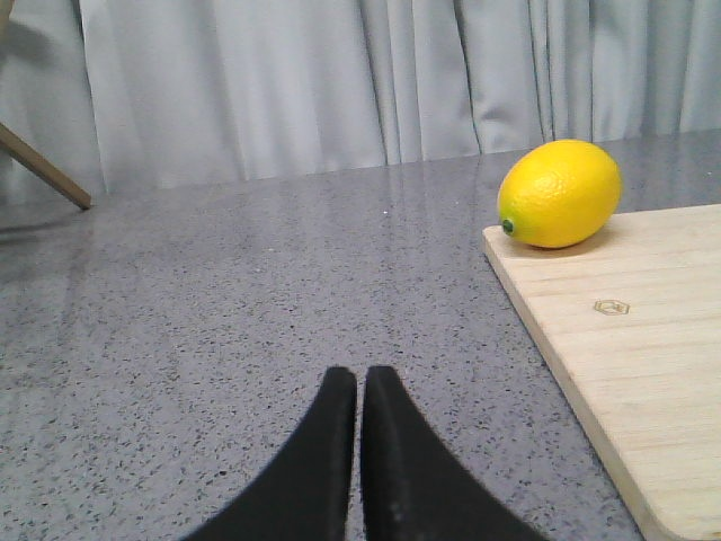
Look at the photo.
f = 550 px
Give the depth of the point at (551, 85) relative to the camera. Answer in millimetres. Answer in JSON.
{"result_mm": 691}

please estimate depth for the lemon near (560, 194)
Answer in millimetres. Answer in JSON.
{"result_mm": 338}

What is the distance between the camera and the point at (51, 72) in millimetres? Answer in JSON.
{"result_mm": 678}

